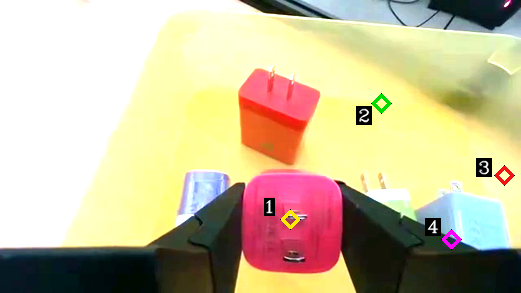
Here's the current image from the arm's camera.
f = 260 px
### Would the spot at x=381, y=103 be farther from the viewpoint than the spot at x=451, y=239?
Yes.

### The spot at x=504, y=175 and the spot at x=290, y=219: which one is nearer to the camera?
spot at x=290, y=219

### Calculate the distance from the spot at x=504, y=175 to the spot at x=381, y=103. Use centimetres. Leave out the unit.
10.0

